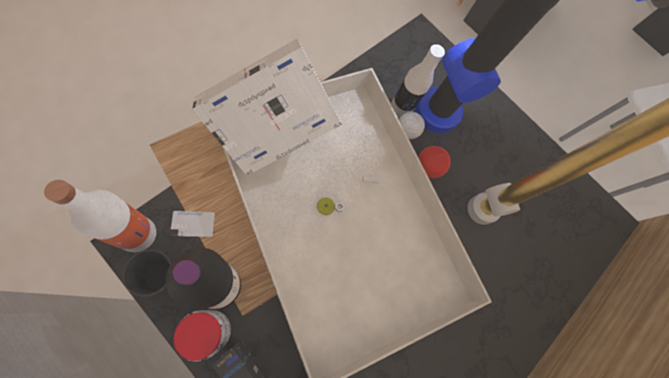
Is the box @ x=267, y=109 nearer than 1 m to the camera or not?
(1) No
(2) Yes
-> 2
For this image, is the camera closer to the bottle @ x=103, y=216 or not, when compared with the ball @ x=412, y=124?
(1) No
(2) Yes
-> 2
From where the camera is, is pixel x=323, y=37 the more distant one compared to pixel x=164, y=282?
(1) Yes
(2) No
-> 1
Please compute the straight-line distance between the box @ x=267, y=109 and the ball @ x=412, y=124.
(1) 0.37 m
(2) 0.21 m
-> 1
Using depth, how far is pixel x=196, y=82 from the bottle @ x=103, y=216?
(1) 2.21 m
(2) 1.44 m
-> 2
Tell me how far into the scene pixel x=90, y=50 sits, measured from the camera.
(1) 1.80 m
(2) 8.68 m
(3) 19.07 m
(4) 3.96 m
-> 1
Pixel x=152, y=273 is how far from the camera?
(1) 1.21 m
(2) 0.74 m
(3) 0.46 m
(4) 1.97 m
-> 2
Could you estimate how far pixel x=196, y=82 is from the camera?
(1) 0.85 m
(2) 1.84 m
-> 2
